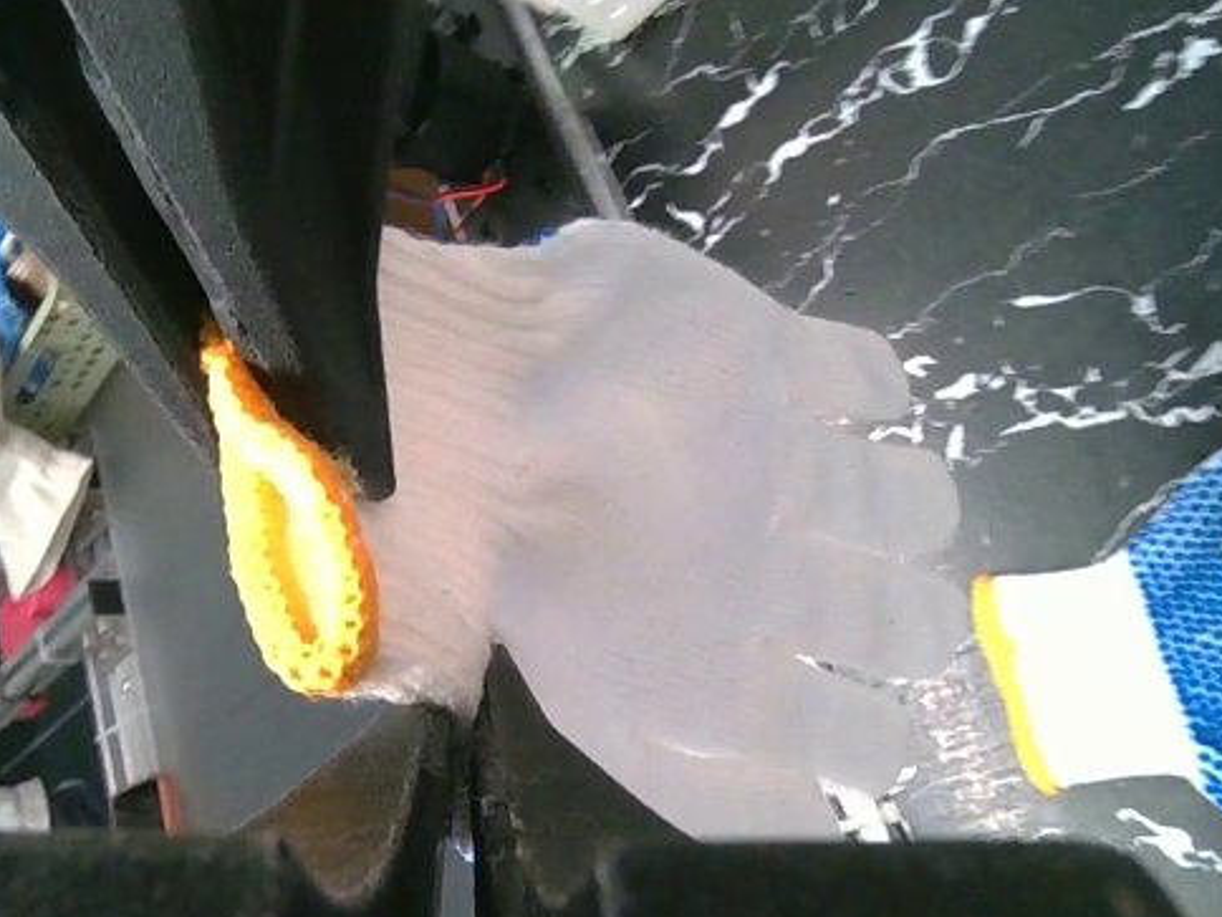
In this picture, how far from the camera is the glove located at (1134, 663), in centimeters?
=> About 30.6cm.
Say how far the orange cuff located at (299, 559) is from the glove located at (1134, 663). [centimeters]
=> roughly 30.3cm
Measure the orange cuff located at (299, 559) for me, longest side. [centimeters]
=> Estimated 3.8cm.
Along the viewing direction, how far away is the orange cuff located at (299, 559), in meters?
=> I'd say 0.104m.
